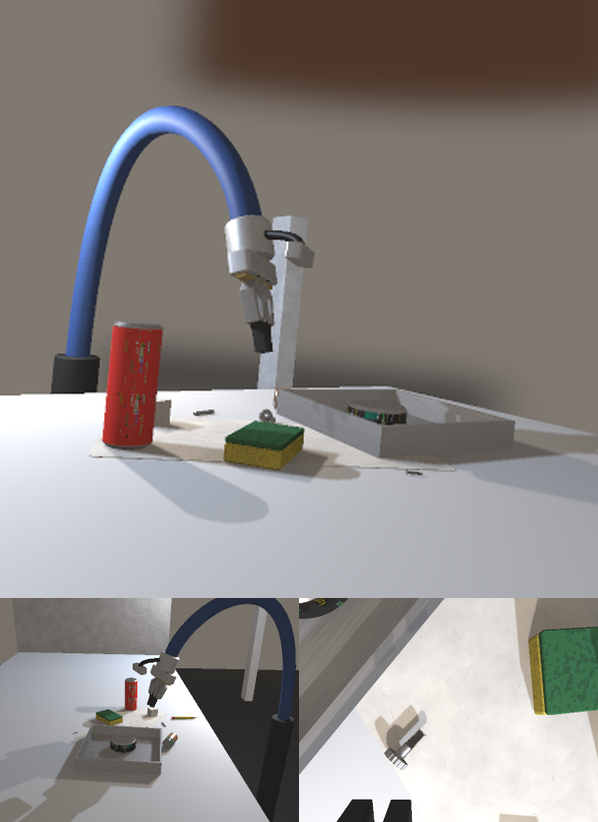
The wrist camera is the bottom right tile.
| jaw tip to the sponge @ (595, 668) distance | 0.185m |
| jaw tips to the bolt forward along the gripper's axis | 0.087m |
